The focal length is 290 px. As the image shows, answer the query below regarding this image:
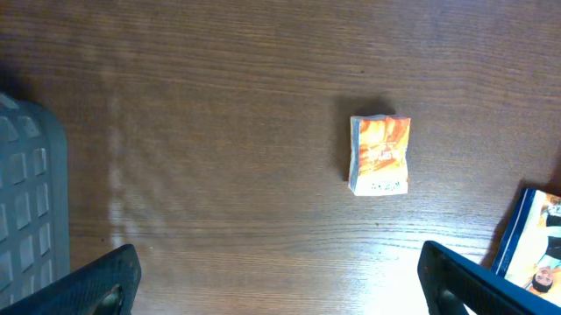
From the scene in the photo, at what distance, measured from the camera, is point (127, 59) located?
0.268m

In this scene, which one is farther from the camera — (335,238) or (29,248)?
(335,238)

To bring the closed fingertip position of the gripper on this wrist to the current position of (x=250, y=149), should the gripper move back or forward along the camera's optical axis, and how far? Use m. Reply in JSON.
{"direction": "forward", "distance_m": 0.195}

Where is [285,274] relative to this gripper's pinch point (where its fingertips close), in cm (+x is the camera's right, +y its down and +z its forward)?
(0.6, 9.8, 22.6)

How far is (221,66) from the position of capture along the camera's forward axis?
27.2 cm

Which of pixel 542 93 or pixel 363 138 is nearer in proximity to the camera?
pixel 363 138

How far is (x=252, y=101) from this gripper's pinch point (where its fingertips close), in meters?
0.207

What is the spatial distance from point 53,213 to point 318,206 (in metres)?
0.258

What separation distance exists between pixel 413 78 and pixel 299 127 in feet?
0.402

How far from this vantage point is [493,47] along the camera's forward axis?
27.6 cm

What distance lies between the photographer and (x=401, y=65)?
0.277 m

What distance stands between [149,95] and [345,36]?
0.648ft

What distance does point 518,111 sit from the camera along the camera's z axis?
291mm

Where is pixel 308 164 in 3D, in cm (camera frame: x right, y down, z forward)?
(2.9, 0.6, 29.5)

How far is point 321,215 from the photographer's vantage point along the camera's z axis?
0.308 m

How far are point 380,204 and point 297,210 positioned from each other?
0.090 metres

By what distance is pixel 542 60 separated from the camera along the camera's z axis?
0.921ft

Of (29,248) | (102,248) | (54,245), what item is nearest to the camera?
(29,248)

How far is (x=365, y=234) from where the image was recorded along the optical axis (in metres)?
0.314

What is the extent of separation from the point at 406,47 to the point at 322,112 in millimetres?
102

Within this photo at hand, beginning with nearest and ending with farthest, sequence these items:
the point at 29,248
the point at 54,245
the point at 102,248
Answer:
1. the point at 29,248
2. the point at 54,245
3. the point at 102,248

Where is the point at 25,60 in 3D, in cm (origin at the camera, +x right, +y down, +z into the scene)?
(-24.0, -9.2, 26.4)

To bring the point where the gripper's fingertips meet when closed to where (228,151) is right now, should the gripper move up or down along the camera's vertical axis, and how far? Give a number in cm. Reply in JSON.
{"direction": "up", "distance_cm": 4.0}

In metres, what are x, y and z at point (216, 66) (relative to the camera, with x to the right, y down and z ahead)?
(-0.062, -0.088, 0.272)

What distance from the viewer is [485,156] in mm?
300

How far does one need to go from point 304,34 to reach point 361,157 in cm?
12.7

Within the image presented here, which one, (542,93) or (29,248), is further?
(542,93)
